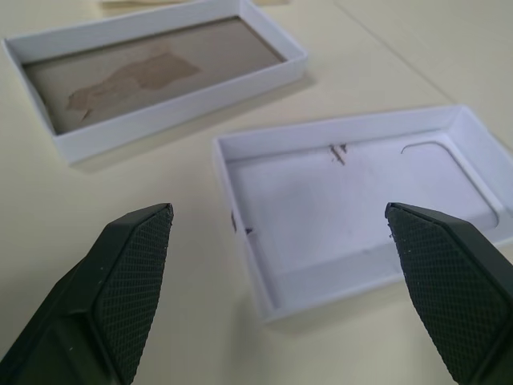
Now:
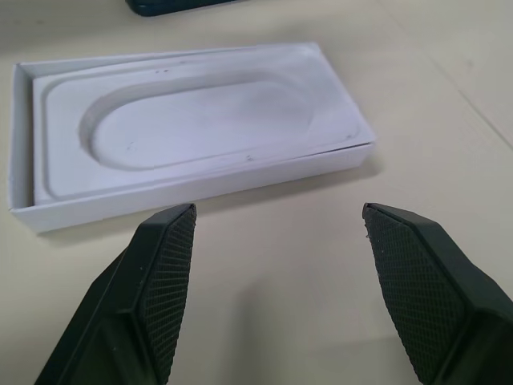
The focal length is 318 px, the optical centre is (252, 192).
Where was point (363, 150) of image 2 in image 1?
moved
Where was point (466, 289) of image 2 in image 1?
on the gripper
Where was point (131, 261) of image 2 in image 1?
on the gripper
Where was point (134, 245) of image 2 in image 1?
on the gripper
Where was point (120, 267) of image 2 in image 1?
on the gripper
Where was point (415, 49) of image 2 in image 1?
out of view
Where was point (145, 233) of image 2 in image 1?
on the gripper
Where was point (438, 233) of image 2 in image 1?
on the gripper
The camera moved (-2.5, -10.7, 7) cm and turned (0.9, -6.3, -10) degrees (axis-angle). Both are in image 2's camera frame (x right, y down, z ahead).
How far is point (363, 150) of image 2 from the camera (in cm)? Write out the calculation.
In image 1: it moved, so can't triangulate
Depth by eye ≈ 17.3 cm
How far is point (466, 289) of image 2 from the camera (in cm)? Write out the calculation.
In image 1: it moves with the camera, so can't triangulate
Depth by eye ≈ 5.8 cm
